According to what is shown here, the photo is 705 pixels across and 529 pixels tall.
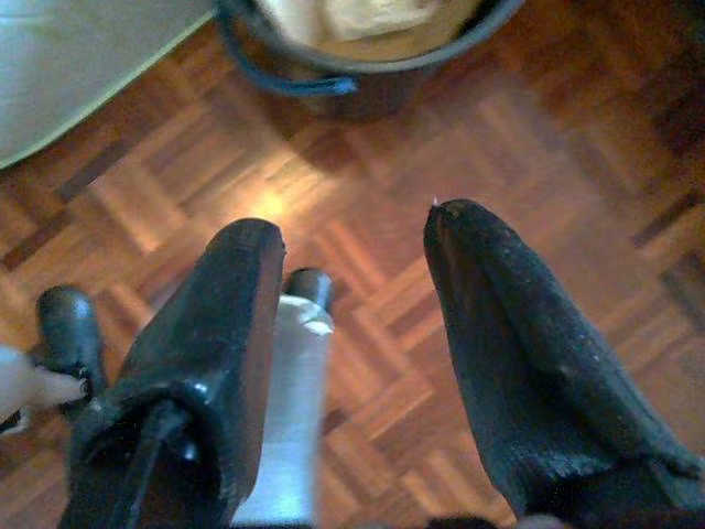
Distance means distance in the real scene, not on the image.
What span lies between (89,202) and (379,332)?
0.461 metres

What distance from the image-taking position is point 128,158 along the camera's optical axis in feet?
2.083

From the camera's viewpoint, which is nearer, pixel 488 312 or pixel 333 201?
pixel 488 312

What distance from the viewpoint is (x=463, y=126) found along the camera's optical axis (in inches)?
25.16

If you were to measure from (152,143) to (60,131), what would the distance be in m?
0.127

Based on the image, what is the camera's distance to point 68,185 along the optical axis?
638mm

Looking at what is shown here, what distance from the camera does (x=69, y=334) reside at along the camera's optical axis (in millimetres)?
591

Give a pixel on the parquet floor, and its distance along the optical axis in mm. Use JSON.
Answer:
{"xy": [364, 198], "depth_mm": 643}

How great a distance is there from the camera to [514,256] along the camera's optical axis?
0.070 m

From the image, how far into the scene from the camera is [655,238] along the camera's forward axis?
645mm

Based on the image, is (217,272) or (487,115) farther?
(487,115)

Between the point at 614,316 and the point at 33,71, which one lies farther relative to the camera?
the point at 614,316

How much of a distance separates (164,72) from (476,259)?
2.204 feet

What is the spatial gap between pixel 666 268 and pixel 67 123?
35.03 inches

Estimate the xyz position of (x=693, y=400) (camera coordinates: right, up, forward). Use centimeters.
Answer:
(51.5, -21.0, 65.8)

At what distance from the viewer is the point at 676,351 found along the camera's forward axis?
65.4 cm

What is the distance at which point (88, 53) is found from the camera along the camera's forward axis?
0.530 meters

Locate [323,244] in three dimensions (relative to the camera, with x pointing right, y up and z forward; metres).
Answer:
(-0.040, 0.024, 0.650)
